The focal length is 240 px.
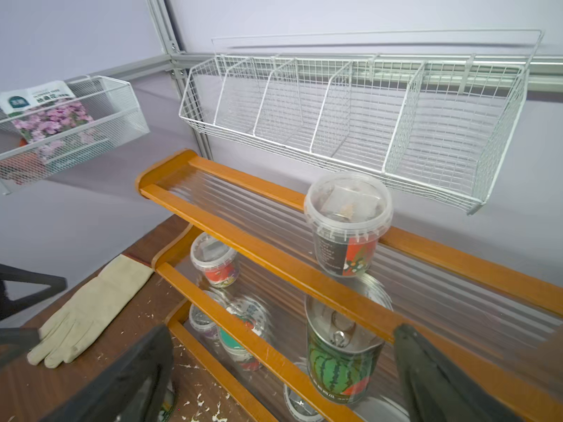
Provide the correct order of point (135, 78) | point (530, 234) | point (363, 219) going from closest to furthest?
point (363, 219)
point (530, 234)
point (135, 78)

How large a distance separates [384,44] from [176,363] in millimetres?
624

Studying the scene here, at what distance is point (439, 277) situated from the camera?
0.674ft

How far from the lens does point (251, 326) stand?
33.4cm

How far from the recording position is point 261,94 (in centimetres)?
56.3

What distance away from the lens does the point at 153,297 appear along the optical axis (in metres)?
0.56

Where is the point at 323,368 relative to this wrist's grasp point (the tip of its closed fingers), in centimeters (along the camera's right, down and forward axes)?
(3.8, 8.6, 12.5)

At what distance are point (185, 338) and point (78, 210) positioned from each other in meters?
0.44

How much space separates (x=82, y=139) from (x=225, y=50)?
0.36 metres

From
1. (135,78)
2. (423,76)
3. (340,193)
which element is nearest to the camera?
(340,193)

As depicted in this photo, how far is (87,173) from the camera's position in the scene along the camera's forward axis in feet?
1.96

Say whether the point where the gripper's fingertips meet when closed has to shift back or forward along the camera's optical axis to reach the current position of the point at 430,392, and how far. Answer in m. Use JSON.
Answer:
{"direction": "back", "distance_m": 0.021}

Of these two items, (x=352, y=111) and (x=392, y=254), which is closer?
(x=392, y=254)

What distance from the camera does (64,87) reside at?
482mm

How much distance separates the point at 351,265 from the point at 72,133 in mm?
531

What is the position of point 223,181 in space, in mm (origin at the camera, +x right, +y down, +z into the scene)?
(-85, -41, 346)

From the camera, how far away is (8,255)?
1.740 ft

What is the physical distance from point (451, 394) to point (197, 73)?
797 millimetres

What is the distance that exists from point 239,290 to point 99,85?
0.56m

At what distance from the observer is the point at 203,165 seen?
15.02 inches

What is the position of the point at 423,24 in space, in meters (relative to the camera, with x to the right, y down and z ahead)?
(0.192, -0.235, 0.315)

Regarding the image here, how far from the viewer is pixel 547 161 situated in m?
0.33

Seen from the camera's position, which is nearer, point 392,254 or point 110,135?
point 392,254

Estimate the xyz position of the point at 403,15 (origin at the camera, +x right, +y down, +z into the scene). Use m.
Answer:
(0.169, -0.254, 0.323)

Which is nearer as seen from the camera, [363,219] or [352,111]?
[363,219]

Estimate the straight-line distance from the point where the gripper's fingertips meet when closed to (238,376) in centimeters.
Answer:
40.4

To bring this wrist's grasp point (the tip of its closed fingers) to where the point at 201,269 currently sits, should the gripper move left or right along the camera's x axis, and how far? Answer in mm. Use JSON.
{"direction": "left", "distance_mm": 115}
